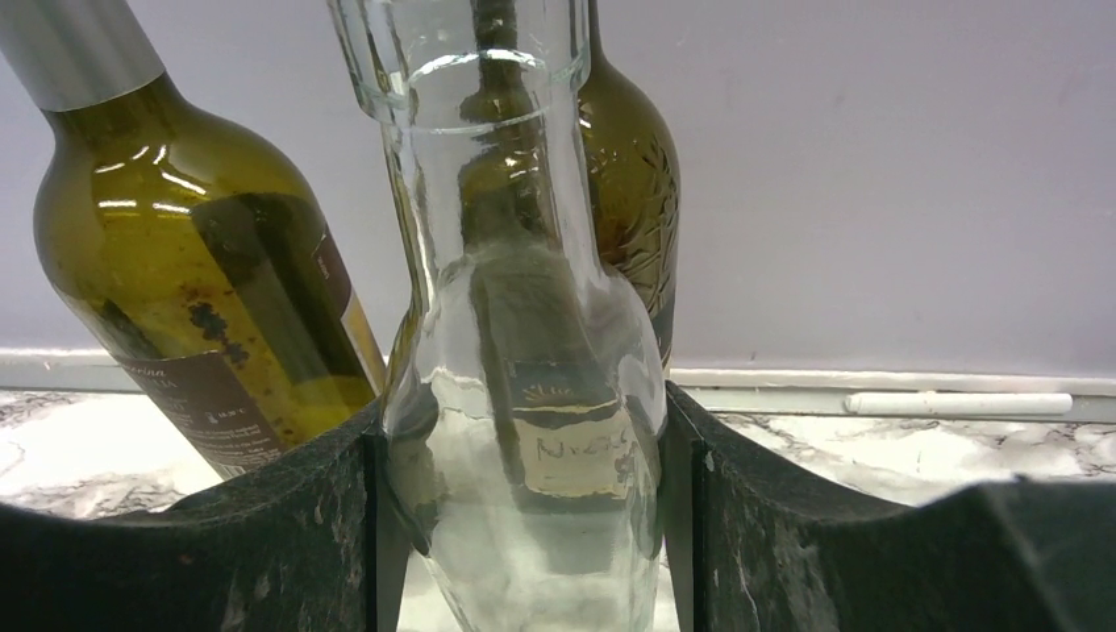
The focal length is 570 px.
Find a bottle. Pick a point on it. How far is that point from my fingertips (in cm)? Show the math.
Where the fingertips would meet: at (540, 392), depth ≈ 14.9 cm
Bottle: at (191, 260), depth ≈ 14.9 cm
Forward = object depth - fingertip depth = 14.9 - 14.9 = 0.0 cm
Right of the fingertips ≈ -9.2 cm
Down from the fingertips ≈ -3.5 cm
Distance = √(forward² + right² + down²) = √(0.0² + (-9.2)² + (-3.5)²) = 9.8 cm
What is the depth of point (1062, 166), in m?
0.254
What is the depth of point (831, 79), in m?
0.239
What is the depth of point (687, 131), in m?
0.261
